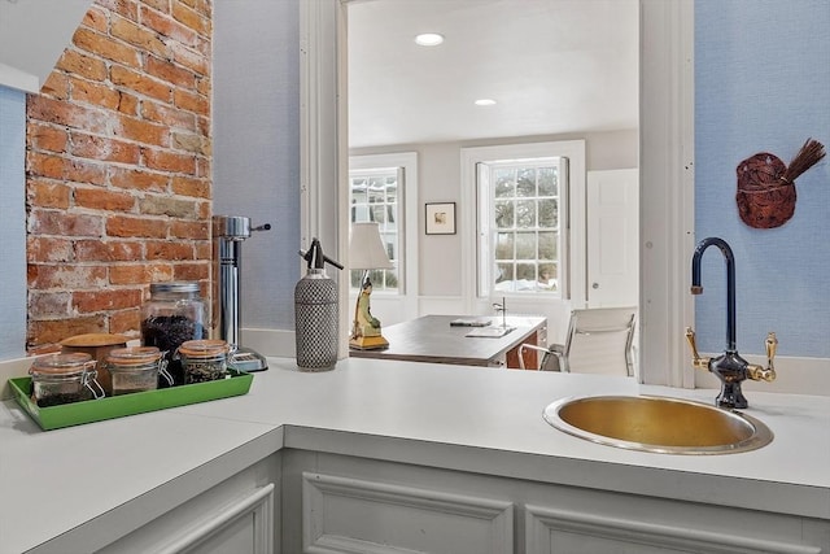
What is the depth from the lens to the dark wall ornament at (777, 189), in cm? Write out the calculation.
Opposite edges: (821, 142), (744, 224)
True size across the line of sight ~ 24.9 cm
Size in pixels = sqrt((821 - 744)**2 + (224 - 142)**2) = 112 px
Focal length ~ 580 px
Depth = focal length * true size / size in pixels = 580 * 24.9 / 112 = 128.9 cm
